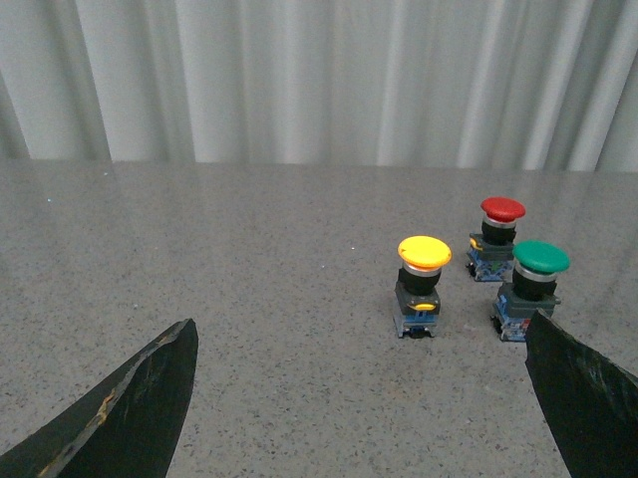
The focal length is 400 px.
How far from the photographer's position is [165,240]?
450 mm

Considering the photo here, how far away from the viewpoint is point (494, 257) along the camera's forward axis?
37.2 centimetres

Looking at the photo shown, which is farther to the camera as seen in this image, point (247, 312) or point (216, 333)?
point (247, 312)

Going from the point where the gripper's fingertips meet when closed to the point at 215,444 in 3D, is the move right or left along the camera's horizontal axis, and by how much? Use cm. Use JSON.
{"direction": "left", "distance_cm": 7.0}

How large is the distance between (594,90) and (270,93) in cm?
51.5

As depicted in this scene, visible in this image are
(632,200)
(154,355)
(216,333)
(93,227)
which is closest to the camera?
(154,355)

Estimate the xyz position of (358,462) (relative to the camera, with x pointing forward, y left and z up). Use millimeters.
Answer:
(226, -23, -125)

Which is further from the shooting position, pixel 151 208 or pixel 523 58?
pixel 523 58

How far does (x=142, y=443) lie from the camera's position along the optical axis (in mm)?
74

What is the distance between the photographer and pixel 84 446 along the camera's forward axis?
6.0cm

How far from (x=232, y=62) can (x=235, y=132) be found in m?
0.11

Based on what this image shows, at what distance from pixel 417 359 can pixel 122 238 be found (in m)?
0.35

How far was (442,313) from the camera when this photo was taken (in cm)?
34.5

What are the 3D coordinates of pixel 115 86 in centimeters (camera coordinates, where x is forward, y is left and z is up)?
(63.7, 32.8, 25.7)

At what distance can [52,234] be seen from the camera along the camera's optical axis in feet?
1.51

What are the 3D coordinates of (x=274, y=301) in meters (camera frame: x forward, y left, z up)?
(0.356, 0.039, -0.050)

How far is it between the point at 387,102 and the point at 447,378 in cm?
48.4

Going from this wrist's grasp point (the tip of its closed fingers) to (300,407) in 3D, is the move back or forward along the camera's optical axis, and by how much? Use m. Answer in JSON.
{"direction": "forward", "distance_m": 0.156}

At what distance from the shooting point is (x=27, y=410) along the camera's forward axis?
0.25 metres

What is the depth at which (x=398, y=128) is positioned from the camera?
2.169 feet

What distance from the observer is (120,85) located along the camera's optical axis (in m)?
0.64

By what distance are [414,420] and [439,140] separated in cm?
53.5

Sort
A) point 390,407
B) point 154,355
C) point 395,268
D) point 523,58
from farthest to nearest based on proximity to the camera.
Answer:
point 523,58 > point 395,268 > point 390,407 > point 154,355

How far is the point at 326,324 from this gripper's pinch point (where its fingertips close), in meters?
0.23

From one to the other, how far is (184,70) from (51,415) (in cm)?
53.1

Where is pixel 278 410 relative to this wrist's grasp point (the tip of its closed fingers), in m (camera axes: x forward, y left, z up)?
(0.154, 0.035, -0.086)

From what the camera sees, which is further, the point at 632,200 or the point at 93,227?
the point at 632,200
